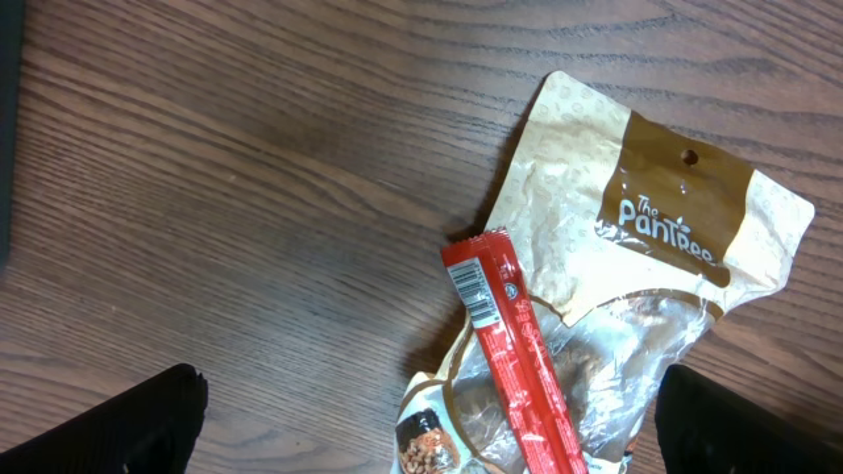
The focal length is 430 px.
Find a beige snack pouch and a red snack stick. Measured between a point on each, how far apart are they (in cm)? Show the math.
Beige snack pouch: at (656, 231), depth ≈ 19.3 cm
Red snack stick: at (481, 261), depth ≈ 20.1 cm
Difference in the image plane ≈ 8.0 cm
Depth difference = 20.1 − 19.3 = 0.8 cm
Distance = √(difference in the image plane² + depth difference²) = √(8.0² + 0.8²) = 8.0 cm
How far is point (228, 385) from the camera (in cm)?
24.6
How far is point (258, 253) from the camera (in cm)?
22.2
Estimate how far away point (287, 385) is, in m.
0.245
